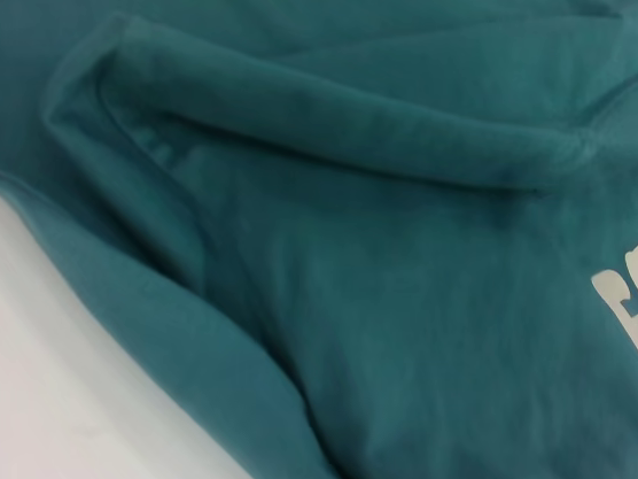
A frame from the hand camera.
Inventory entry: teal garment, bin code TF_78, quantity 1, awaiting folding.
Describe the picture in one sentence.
A rumpled teal cloth, possibly a garment, lies on a white surface, with part of a pale print visible at the right edge.
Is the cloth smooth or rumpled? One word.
Rumpled
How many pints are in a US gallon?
There are 8 US pints in a US gallon.
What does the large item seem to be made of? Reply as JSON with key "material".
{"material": "fabric"}
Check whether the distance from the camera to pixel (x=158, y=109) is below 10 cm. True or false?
False.
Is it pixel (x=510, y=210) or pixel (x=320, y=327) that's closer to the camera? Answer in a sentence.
The closer one is pixel (x=320, y=327).
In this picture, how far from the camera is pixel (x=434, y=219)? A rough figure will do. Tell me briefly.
26 cm, roughly.
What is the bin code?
TF_78
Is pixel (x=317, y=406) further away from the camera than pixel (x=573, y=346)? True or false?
False.
